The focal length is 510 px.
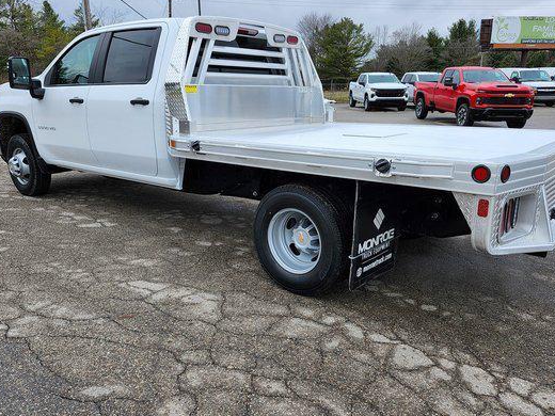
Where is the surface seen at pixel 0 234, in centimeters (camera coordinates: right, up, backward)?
(-277, -26, -513)

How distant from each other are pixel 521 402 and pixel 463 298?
1285 millimetres

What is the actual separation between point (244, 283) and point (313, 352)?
3.72 feet

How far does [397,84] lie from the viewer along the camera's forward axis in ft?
76.2

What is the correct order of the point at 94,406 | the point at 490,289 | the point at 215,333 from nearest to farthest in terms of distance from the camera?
the point at 94,406 → the point at 215,333 → the point at 490,289

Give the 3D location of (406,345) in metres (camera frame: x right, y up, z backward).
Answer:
(0.77, -0.82, -3.06)

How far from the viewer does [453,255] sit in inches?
186

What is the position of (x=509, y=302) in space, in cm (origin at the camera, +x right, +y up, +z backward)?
(167, -68, -370)

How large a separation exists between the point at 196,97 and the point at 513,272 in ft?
10.1

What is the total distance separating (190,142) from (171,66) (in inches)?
31.4

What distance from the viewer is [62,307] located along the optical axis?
3481 mm

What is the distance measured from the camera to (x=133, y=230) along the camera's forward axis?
5.32 m

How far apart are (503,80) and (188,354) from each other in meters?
15.5

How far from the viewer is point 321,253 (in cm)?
346

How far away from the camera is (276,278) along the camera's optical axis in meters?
3.83

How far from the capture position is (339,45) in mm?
53863

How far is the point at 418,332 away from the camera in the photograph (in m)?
3.22

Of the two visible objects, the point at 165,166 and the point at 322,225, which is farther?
the point at 165,166

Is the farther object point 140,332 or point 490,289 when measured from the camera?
point 490,289

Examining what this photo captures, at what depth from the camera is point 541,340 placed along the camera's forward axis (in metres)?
3.14

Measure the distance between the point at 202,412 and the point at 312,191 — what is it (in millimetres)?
1641

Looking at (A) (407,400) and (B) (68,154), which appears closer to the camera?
(A) (407,400)

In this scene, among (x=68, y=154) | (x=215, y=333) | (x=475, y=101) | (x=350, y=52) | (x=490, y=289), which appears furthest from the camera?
(x=350, y=52)
